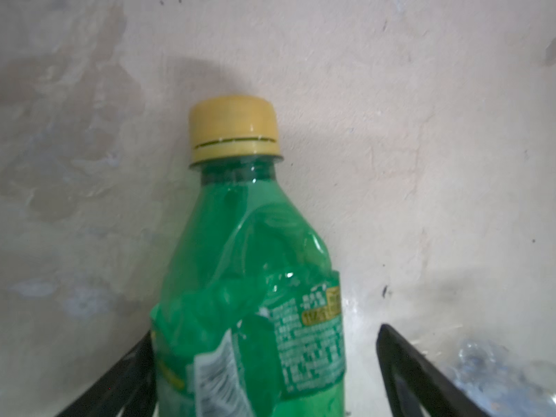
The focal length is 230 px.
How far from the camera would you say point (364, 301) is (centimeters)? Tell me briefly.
12.4 cm.

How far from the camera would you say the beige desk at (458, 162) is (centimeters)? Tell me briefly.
13.0 cm.

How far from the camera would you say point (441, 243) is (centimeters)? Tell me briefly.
13.4 cm.

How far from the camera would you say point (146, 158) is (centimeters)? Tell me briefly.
8.8 cm.

